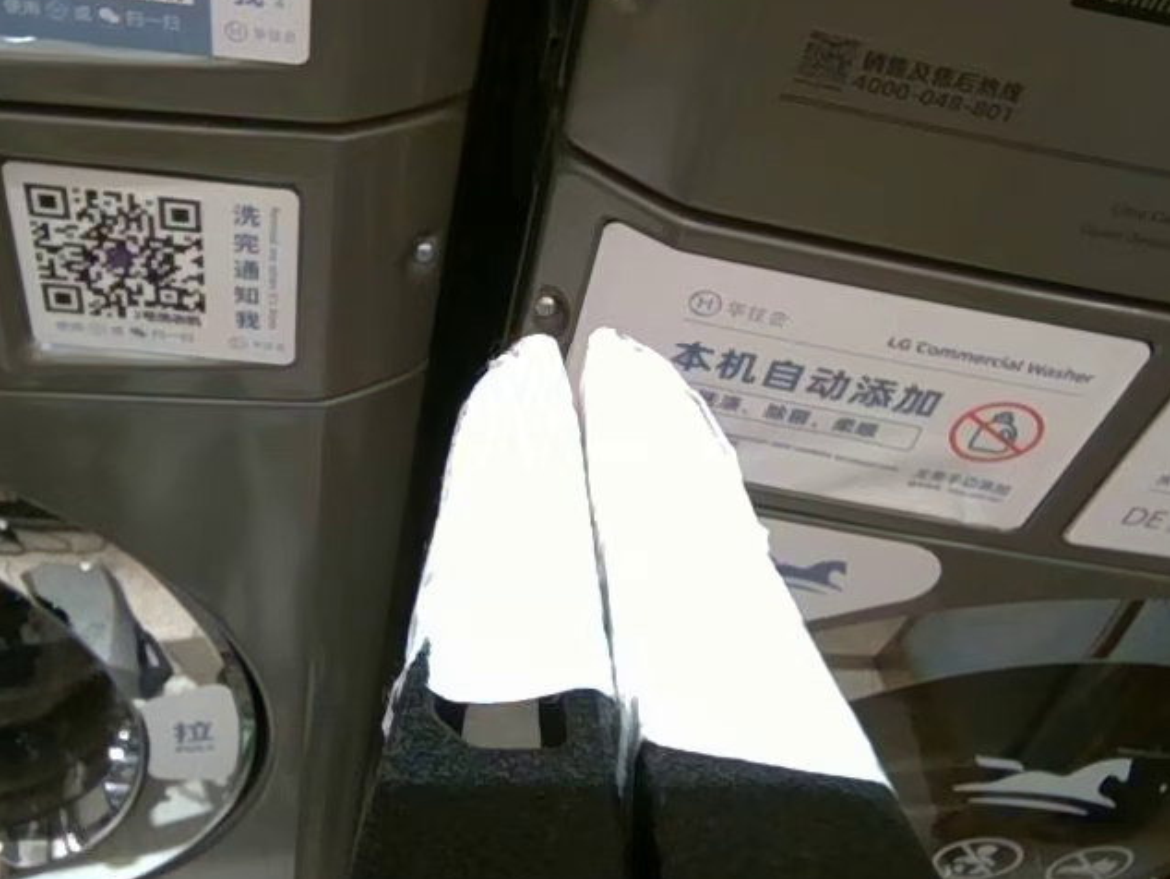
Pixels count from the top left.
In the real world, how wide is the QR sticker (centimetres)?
10.2
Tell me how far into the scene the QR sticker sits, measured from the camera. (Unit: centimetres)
44.0
